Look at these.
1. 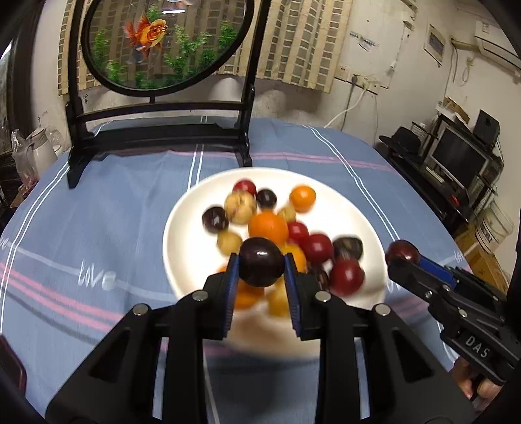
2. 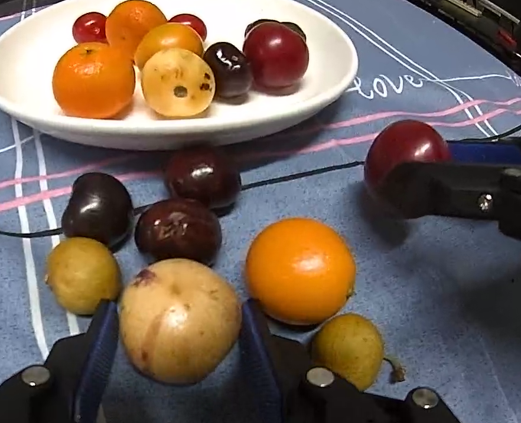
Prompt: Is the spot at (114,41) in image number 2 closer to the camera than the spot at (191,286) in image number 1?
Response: No.

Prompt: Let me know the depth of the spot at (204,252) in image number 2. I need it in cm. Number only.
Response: 12.8

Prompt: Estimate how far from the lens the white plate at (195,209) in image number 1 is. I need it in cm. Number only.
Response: 23.1

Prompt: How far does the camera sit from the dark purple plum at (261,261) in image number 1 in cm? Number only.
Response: 11.8

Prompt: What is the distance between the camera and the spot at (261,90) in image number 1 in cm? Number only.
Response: 88.2

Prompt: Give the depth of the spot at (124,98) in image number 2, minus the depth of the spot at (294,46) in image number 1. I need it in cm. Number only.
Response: -46.3

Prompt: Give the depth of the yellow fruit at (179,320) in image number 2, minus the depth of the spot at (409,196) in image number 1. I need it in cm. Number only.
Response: -28.7

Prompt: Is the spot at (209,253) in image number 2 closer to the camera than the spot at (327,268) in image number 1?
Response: Yes.

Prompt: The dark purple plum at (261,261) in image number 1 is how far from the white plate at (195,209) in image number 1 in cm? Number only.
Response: 14.0

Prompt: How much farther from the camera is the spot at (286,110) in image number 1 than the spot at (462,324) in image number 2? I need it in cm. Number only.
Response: 83.5

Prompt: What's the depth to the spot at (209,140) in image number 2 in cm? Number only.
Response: 15.4

